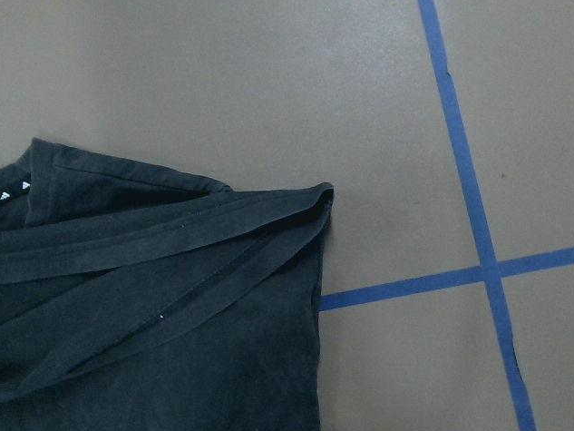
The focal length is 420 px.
Operator: the depth at point <542, 352>, in centimeters?
Robot: ~25.5 centimetres
Operator: Checking: how far is point <293, 122> from my camera right now, in centimeters?
Robot: ~28.5 centimetres
Operator: Say the depth of point <533, 22>. Use centimeters.
Robot: ~26.6 centimetres
Operator: Estimate how far from the lens point <175, 276> is. Use centimeters.
Robot: ~27.3 centimetres
